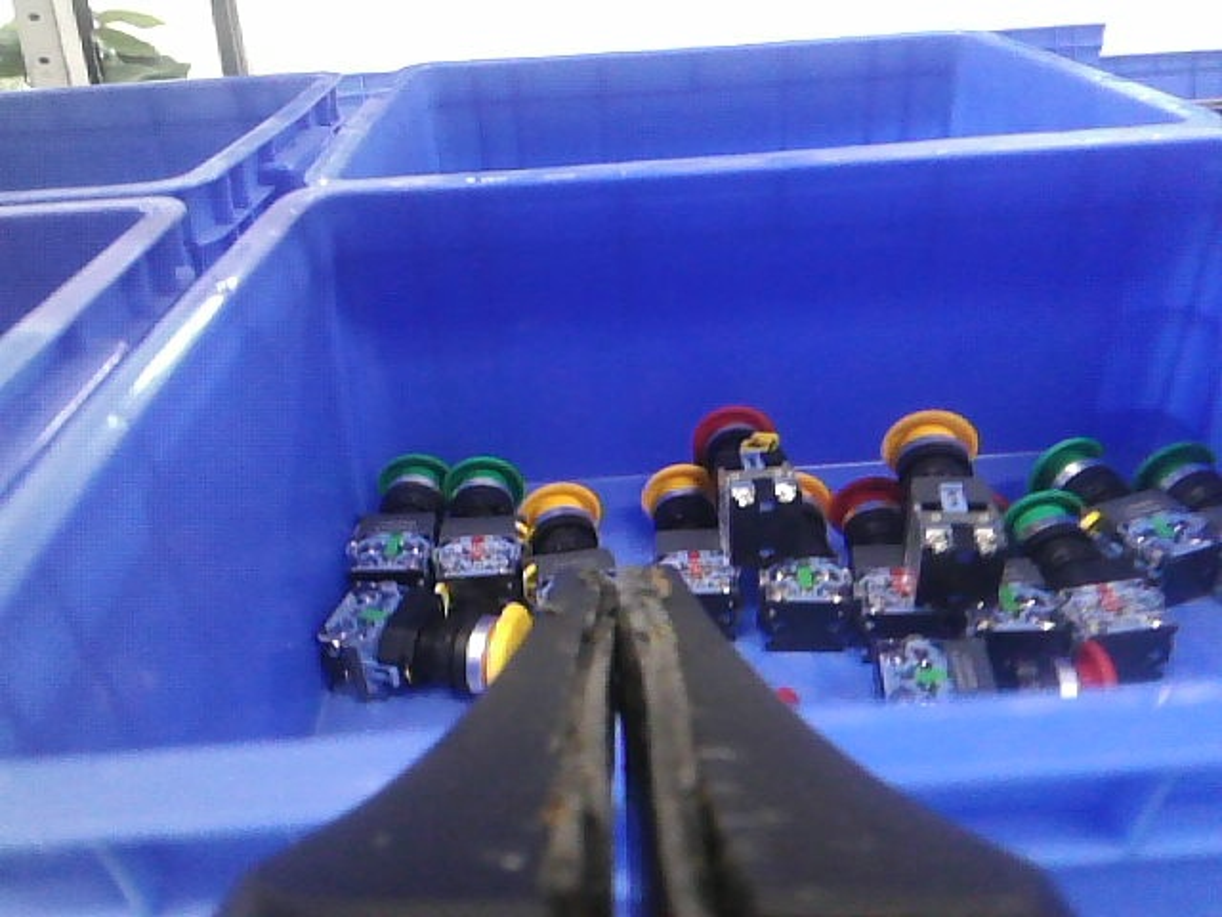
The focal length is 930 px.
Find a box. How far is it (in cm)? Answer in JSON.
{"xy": [863, 100], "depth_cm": 70.8}
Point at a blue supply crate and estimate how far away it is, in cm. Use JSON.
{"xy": [249, 138], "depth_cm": 51.2}
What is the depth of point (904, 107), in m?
0.713
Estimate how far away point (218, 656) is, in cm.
27.6
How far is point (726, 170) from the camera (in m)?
0.408
